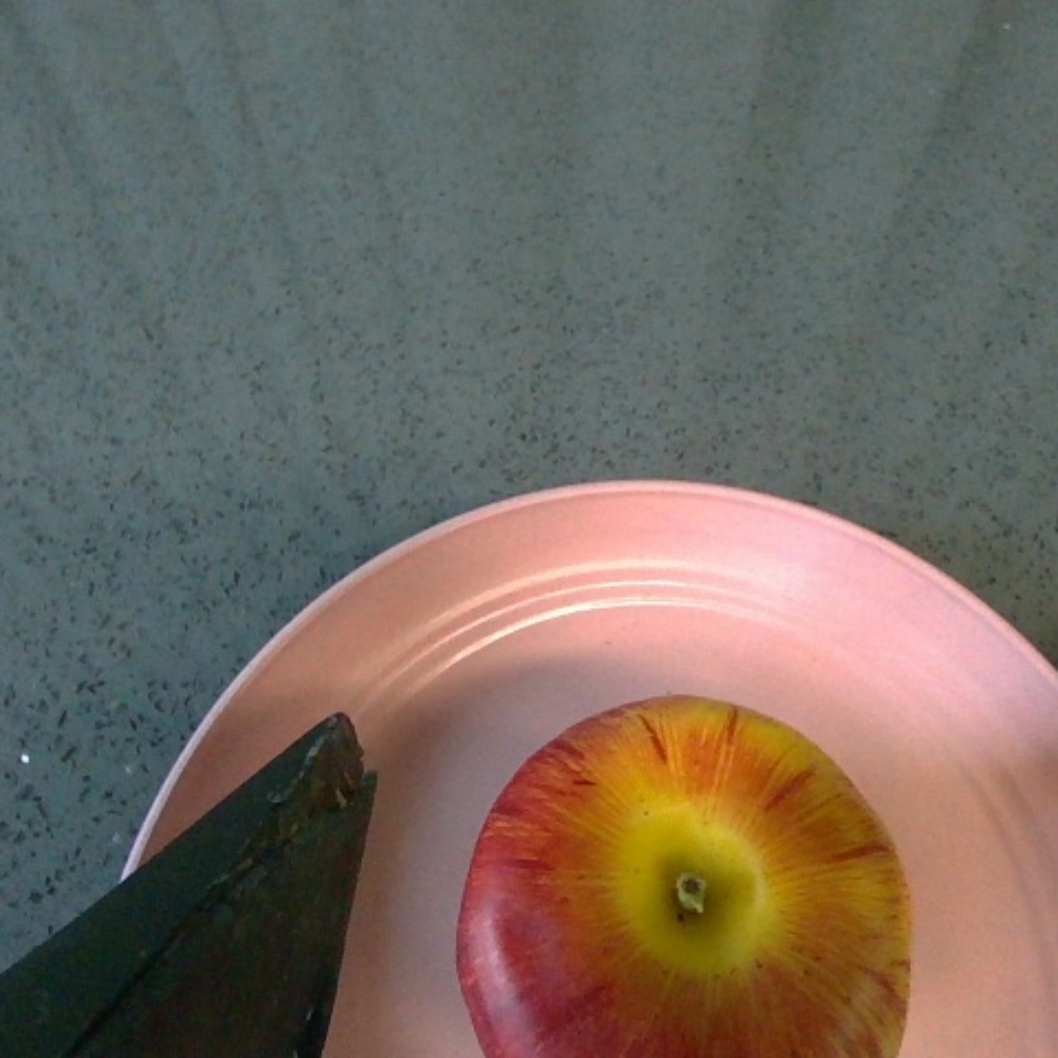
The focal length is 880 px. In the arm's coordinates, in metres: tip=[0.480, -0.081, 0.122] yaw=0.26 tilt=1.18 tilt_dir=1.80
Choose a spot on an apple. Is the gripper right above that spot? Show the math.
Apple: at (684, 909)
Where the gripper would land: (677, 820)
Gap right in the image ≈ 0.001 m
Gap up in the image ≈ -0.013 m
Image right, in the arm's axes = (cos(yaw), sin(yaw)) = (cos(0.26), sin(0.26)) = (0.966, 0.257)
Image up, in the arm's axes = (-sin(yaw), cos(yaw)) = (-0.257, 0.966)
Move = gap right × image right + gap up × image up = 0.001 × (0.966, 0.257) + (-0.013) × (-0.257, 0.966) = (0.004, -0.012) m
Target = tip + move = (0.480, -0.081) + (0.004, -0.012) = (0.484, -0.093) m
Distance to move = √(0.004² + (-0.012)²) = 0.013 m
Lined up (within 0.02 m)? 0.013 < 0.02, so yes
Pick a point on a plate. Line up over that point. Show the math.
Plate: at (594, 598)
Where the gripper would land: (677, 820)
Gap right in the image ≈ -0.012 m
Gap up in the image ≈ 0.073 m
Image right, in the arm's axes = (cos(yaw), sin(yaw)) = (cos(0.26), sin(0.26)) = (0.966, 0.257)
Image up, in the arm's axes = (-sin(yaw), cos(yaw)) = (-0.257, 0.966)
Move = gap right × image right + gap up × image up = -0.012 × (0.966, 0.257) + 0.073 × (-0.257, 0.966) = (-0.030, 0.067) m
Target = tip + move = (0.480, -0.081) + (-0.030, 0.067) = (0.450, -0.014) m
Distance to move = √((-0.030)² + 0.067²) = 0.073 m
Lined up already (within 0.02 m)? 0.073 ≥ 0.02, so no
